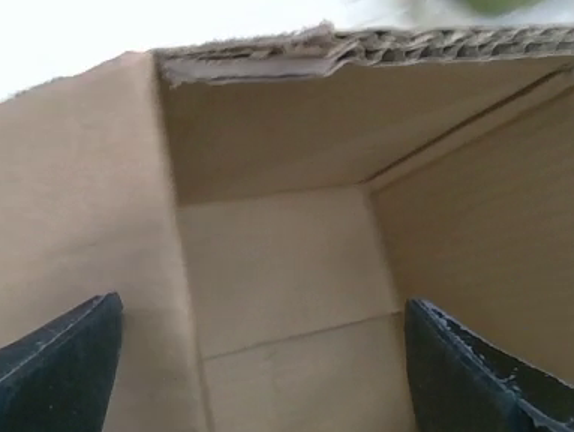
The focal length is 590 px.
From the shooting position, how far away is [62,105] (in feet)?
0.544

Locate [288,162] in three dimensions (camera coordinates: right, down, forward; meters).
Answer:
(0.001, -0.027, 0.297)

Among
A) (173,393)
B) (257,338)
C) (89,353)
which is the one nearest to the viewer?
(89,353)

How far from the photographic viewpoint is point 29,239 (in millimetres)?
165

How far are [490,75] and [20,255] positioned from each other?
0.589ft

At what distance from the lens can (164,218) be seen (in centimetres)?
15.2

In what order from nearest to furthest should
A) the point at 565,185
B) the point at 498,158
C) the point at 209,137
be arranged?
1. the point at 209,137
2. the point at 565,185
3. the point at 498,158

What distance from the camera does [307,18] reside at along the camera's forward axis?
42.1 cm

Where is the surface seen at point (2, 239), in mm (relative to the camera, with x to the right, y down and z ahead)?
(-82, 7, 169)

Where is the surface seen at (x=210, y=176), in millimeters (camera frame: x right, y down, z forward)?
(-38, -20, 292)

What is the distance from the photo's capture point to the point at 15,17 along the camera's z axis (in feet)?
1.103

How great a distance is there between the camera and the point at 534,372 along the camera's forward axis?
96mm

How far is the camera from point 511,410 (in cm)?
7.9

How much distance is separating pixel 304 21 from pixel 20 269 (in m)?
0.310

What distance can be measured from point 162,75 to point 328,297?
23.7cm

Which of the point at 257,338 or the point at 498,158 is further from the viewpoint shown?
the point at 257,338

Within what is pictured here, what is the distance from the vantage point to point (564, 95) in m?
0.246

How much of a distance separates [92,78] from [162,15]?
23.1 cm

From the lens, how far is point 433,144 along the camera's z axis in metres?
0.318

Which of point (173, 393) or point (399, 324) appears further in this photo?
point (399, 324)

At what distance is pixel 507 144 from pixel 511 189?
22 millimetres

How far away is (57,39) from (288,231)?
0.589 feet
